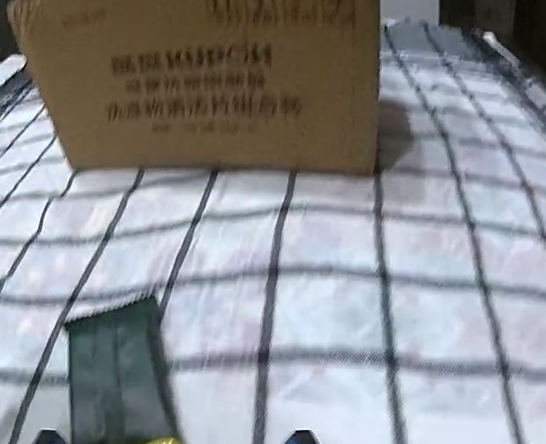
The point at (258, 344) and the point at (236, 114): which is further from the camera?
point at (236, 114)
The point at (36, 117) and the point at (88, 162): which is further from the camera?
point at (36, 117)
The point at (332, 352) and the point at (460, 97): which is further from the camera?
point at (460, 97)
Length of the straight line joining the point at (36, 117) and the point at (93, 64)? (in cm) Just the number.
23.8
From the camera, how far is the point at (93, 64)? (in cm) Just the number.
26.8
